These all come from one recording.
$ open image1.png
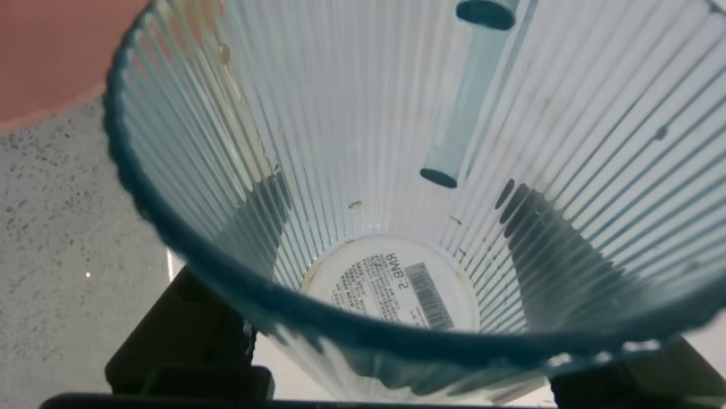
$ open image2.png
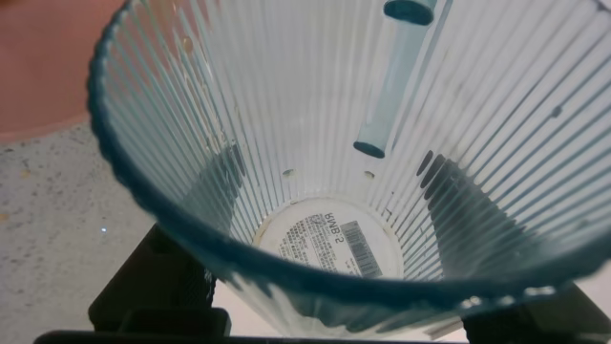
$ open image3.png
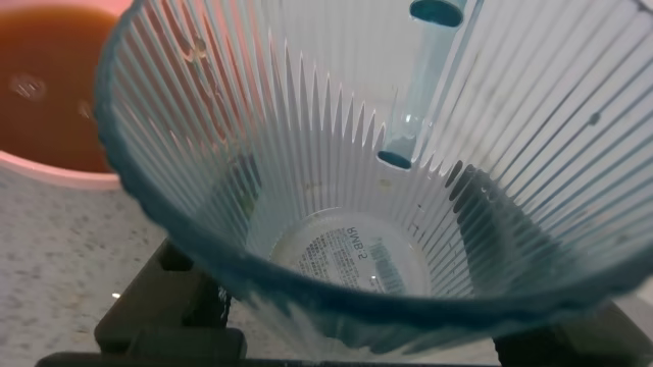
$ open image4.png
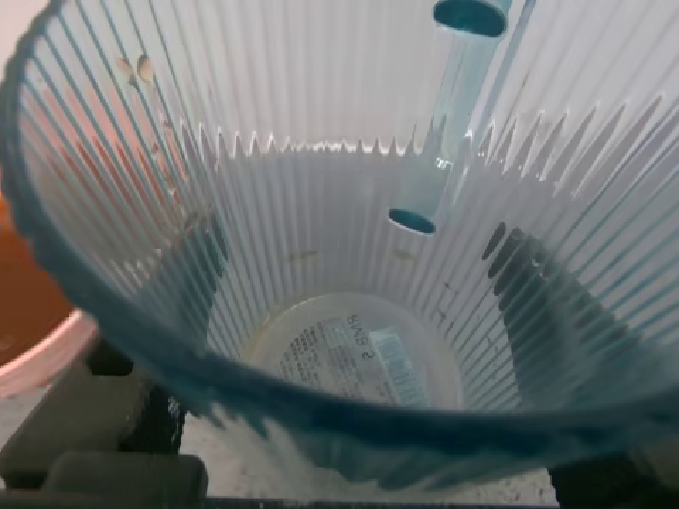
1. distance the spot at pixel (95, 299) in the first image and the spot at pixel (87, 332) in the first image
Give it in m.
0.029 meters.
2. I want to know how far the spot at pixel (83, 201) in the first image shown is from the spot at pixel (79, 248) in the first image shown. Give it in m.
0.034 meters.
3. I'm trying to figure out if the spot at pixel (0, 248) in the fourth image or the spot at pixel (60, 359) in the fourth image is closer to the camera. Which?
The spot at pixel (60, 359) in the fourth image.
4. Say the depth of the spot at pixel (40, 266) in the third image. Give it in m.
0.174 meters.
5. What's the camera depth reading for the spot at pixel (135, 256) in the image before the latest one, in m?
0.199 meters.
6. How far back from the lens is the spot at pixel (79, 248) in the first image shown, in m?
0.221 meters.
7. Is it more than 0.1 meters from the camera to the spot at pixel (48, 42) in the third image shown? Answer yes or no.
Yes.
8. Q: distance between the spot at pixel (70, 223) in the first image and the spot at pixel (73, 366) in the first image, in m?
0.135 meters.
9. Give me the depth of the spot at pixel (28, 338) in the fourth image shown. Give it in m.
0.220 meters.
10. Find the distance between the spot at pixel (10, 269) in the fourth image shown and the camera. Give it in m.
0.233 meters.
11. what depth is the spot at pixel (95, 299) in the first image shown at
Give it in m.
0.259 meters.
